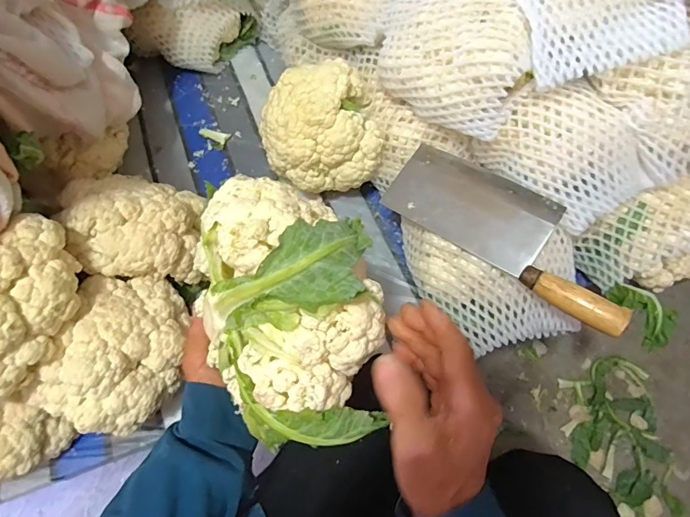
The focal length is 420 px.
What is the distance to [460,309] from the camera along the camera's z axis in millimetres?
488

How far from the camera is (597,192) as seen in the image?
454 mm

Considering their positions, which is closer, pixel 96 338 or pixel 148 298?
pixel 96 338

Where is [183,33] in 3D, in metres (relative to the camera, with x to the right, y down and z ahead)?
(-0.260, -0.362, 0.680)

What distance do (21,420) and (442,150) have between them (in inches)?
21.22

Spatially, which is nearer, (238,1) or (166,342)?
(166,342)

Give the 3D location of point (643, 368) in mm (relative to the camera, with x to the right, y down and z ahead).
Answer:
(668, 247, 946)

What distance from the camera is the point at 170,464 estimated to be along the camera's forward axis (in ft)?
1.155

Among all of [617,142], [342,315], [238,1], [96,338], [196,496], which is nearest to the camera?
[342,315]

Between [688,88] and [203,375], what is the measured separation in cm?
54.3

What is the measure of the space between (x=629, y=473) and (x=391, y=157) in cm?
79.9

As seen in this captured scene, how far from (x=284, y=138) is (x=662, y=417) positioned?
988 mm

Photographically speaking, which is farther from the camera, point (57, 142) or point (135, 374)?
point (57, 142)

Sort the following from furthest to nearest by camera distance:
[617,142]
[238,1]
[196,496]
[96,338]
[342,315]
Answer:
[238,1], [617,142], [96,338], [196,496], [342,315]

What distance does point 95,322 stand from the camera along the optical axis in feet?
1.304

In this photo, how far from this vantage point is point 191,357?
400mm

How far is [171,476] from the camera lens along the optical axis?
1.142 ft

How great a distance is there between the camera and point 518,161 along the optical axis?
1.591 feet

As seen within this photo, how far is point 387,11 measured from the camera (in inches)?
20.62

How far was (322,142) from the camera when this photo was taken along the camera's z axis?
0.522 metres

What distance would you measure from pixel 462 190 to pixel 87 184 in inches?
16.48

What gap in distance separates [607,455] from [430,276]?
668mm

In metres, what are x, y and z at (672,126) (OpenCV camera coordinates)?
(0.337, -0.135, 0.434)
